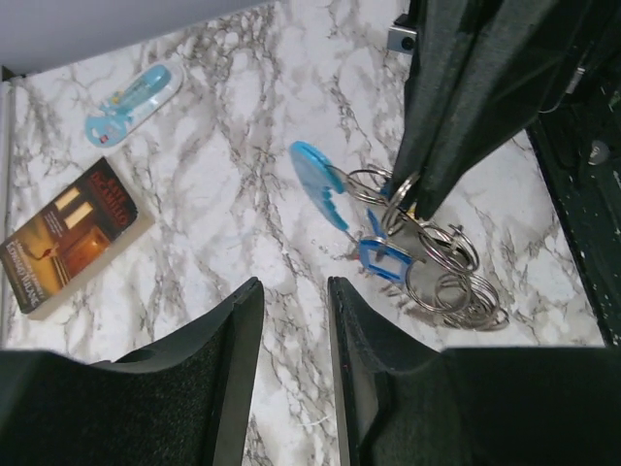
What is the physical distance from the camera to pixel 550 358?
0.033 m

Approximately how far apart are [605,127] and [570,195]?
0.088 metres

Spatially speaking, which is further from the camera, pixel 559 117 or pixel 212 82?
pixel 212 82

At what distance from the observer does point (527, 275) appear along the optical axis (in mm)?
409

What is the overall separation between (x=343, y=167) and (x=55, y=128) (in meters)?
0.447

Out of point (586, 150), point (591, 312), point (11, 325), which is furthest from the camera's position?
point (11, 325)

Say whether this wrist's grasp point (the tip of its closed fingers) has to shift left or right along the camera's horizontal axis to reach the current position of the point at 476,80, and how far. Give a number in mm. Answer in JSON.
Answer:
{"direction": "right", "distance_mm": 52}

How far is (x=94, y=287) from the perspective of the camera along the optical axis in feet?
1.627

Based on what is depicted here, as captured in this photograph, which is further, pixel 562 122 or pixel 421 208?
pixel 562 122

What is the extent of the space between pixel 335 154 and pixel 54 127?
436 mm

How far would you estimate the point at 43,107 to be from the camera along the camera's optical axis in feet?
1.926

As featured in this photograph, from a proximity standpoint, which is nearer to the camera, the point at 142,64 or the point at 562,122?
the point at 562,122

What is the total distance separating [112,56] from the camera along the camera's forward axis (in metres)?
0.587

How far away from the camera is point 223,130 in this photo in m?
0.518

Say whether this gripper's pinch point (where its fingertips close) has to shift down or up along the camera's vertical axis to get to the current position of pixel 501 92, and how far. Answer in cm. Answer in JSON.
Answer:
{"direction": "up", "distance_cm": 6.3}

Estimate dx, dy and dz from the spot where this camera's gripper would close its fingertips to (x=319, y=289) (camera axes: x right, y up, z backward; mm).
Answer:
(14, -42, -295)

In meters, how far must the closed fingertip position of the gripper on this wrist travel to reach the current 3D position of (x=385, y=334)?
0.066

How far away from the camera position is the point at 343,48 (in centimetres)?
51.8

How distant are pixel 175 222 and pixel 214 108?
17.0 centimetres

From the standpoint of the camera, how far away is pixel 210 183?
1.647 ft

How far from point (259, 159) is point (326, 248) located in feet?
0.492

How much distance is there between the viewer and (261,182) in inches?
19.29

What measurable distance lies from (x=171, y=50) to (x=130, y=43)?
0.353 ft

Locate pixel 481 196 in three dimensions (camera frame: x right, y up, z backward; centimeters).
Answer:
(19.3, 4.8, -43.7)

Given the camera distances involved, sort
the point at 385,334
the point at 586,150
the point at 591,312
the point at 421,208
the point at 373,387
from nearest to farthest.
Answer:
1. the point at 373,387
2. the point at 385,334
3. the point at 421,208
4. the point at 591,312
5. the point at 586,150

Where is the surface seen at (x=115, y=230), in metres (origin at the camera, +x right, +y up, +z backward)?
(-0.254, 0.010, -0.485)

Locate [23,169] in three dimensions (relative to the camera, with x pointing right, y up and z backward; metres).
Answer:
(-0.436, 0.103, -0.565)
